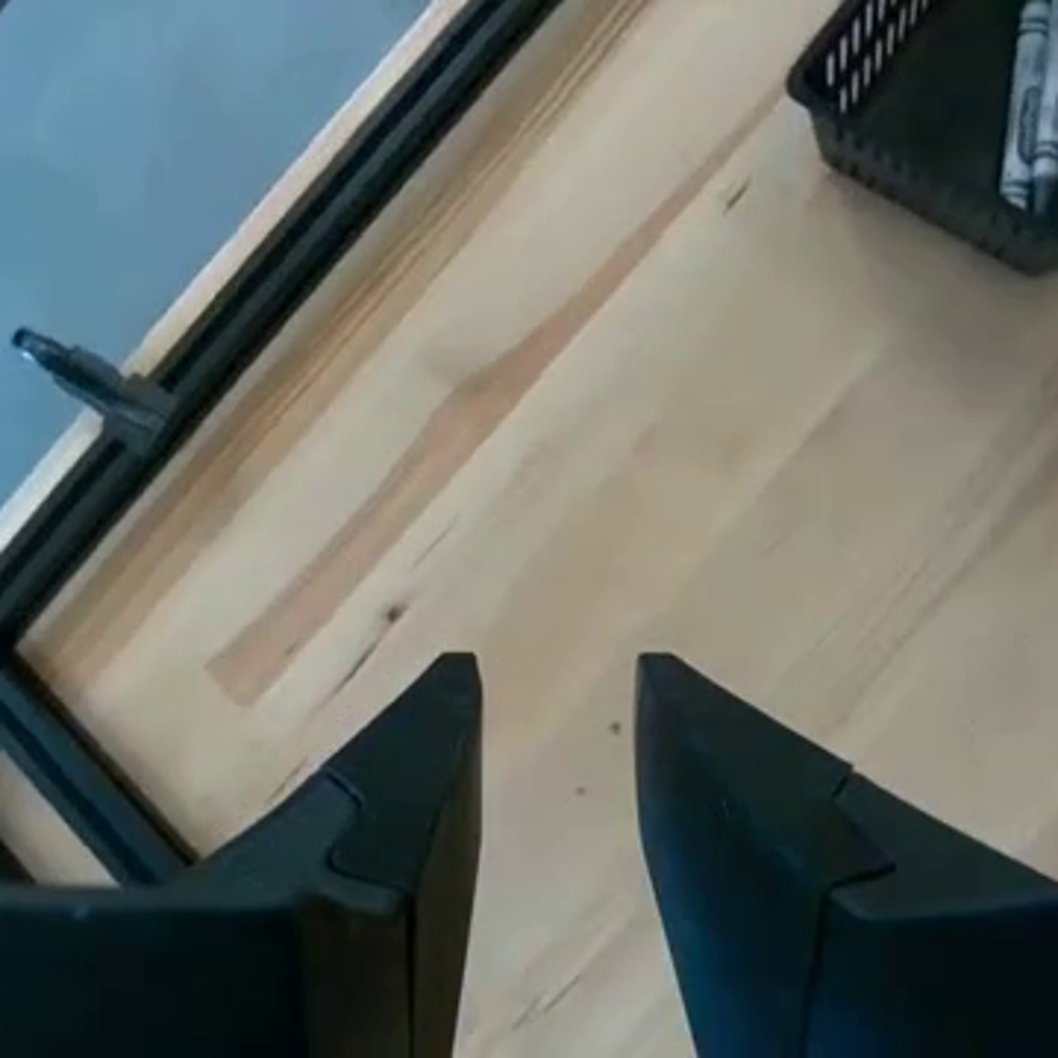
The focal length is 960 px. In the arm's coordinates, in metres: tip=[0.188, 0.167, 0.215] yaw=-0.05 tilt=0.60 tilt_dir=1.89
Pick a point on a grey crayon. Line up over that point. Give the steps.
Grey crayon: pixel (1038, 74)
Spot straight below the gripper: (669, 726)
Gap right in the image ≈ 0.134 m
Gap up in the image ≈ 0.217 m
Image right, in the arm's axes = (cos(yaw), sin(yaw)) = (cos(-0.05), sin(-0.05)) = (0.999, -0.050)
Image up, in the arm's axes = (-sin(yaw), cos(yaw)) = (0.050, 0.999)
Move = gap right × image right + gap up × image up = 0.134 × (0.999, -0.050) + 0.217 × (0.050, 0.999) = (0.145, 0.210) m
Target = tip + move = (0.188, 0.167) + (0.145, 0.210) = (0.333, 0.377) m
Length of the move = √(0.145² + 0.210²) = 0.255 m
Lined up to begin with (within 0.02 m)? 0.255 ≥ 0.02, so no
